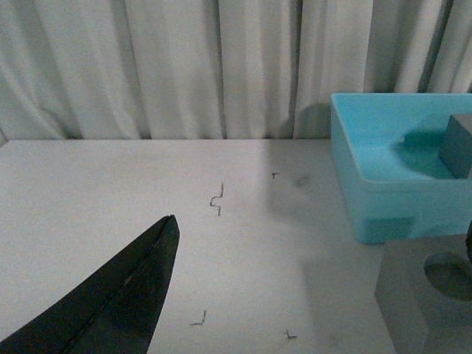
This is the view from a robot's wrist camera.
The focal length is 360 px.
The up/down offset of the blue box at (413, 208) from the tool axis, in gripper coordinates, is 0.191 m down.
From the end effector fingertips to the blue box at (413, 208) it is 0.329 m.
